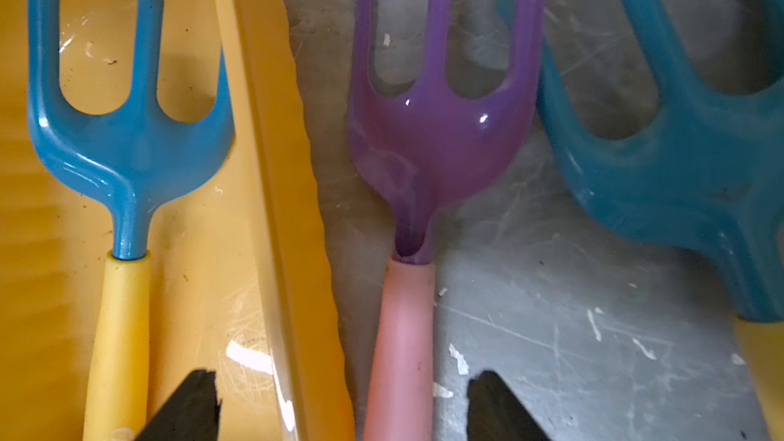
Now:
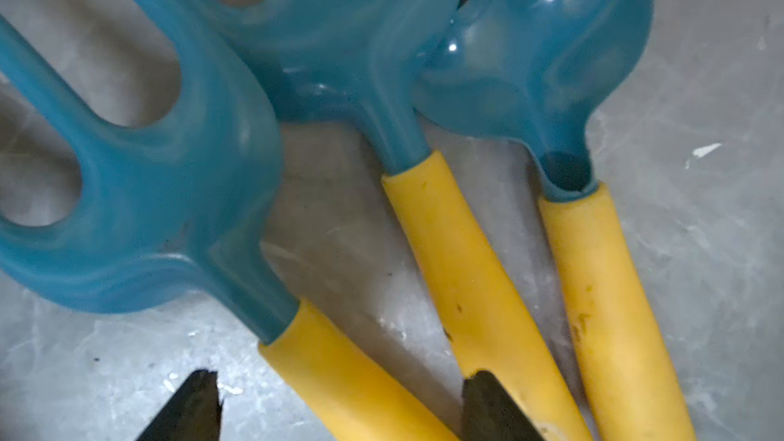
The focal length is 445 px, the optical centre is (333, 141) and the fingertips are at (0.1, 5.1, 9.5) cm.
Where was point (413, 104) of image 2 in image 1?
out of view
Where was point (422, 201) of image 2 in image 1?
out of view
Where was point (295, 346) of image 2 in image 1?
[779, 342]
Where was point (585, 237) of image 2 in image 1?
out of view
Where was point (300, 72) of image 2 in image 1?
out of view
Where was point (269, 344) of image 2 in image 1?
[754, 326]
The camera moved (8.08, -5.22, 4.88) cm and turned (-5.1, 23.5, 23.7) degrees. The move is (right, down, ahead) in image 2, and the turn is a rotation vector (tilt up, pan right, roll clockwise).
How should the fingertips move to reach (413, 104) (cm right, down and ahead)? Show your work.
Match in image 1: out of view, so can't triangulate
Estimated depth ~ 11.7 cm
Right of the camera = (x - centre x) * depth / focal length = (413 - 333) * 11.7 / 445 = 2.1 cm
Down from the camera = (y - centre y) * depth / focal length = (104 - 141) * 11.7 / 445 = -1.0 cm
Offset = (right, down, depth) - fingertips = (2.1, -1.0, 11.7) - (0.1, 5.1, 9.5) = (2.0, -6.1, 2.2) cm
Would closing now pinch that exact spot? no
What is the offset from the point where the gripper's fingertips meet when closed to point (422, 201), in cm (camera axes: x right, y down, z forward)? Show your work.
Match in image 1: out of view, so can't triangulate
Estimated depth ~ 11.4 cm
Right of the camera = (x - centre x) * depth / focal length = (422 - 333) * 11.4 / 445 = 2.3 cm
Down from the camera = (y - centre y) * depth / focal length = (201 - 141) * 11.4 / 445 = 1.5 cm
Offset = (right, down, depth) - fingertips = (2.3, 1.5, 11.4) - (0.1, 5.1, 9.5) = (2.2, -3.6, 1.9) cm
Would closing now pinch that exact spot? no
